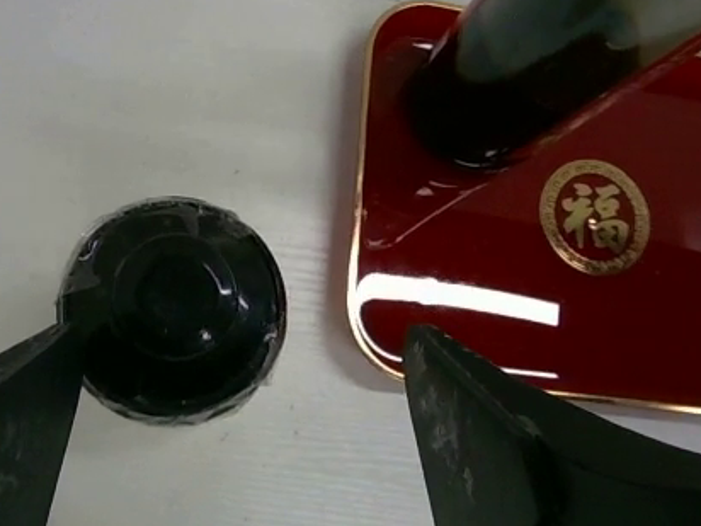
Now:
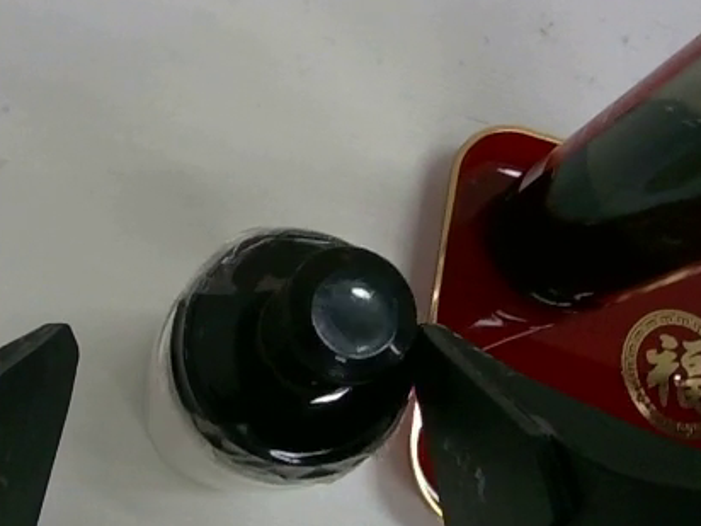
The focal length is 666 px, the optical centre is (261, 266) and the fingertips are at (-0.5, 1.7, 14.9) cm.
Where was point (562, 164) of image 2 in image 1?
[463, 30]
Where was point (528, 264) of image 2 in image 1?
[447, 132]
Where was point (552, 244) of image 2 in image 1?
[463, 109]
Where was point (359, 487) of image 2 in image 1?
[309, 352]
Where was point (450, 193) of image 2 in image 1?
[365, 74]
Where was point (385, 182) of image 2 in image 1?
[305, 71]
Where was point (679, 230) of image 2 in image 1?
[577, 73]
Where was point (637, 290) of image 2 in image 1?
[546, 140]
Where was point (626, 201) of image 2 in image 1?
[525, 56]
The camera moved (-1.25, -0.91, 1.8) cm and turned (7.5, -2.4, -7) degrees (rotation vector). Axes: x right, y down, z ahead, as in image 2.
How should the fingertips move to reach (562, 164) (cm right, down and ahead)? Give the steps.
Same point in image 1: (463, 30)
Lens distortion: small
Corrected for the turn = (463, 30) rotated by (-7.5, 2.4, 7) degrees = (508, 149)
Shift in x = 508 - 562 = -54 px
Pixels from centre = 508 - 261 = 247 px
Depth = (focal length * move right - pixels from centre * move ahead) / shift = (666 * (-1.25) - 247 * 1.8) / (-54) = (-832.5 - 444.6) / (-54) = -1277.1 / (-54) = 23.6 cm
Right of the camera = (x - centre x) * depth / focal length = (562 - 261) * 23.6 / 666 = 10.7 cm
Down from the camera = (y - centre y) * depth / focal length = (164 - 266) * 23.6 / 666 = -3.6 cm
Offset = (right, down, depth) - fingertips = (10.7, -3.6, 23.6) - (-0.5, 1.7, 14.9) = (11.2, -5.3, 8.7) cm
Between the fingers? no
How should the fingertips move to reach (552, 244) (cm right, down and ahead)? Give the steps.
Same point in image 1: (463, 109)
Lens distortion: small
Corrected for the turn = (463, 109) rotated by (-7.5, 2.4, 7) degrees = (502, 224)
Shift in x = 502 - 552 = -50 px
Pixels from centre = 502 - 261 = 241 px
Depth = (focal length * move right - pixels from centre * move ahead) / shift = (666 * (-1.25) - 241 * 1.8) / (-50) = (-832.5 - 433.8) / (-50) = -1266.3 / (-50) = 25.3 cm
Right of the camera = (x - centre x) * depth / focal length = (552 - 261) * 25.3 / 666 = 11.1 cm
Down from the camera = (y - centre y) * depth / focal length = (244 - 266) * 25.3 / 666 = -0.8 cm
Offset = (right, down, depth) - fingertips = (11.1, -0.8, 25.3) - (-0.5, 1.7, 14.9) = (11.6, -2.5, 10.4) cm
Between the fingers? no
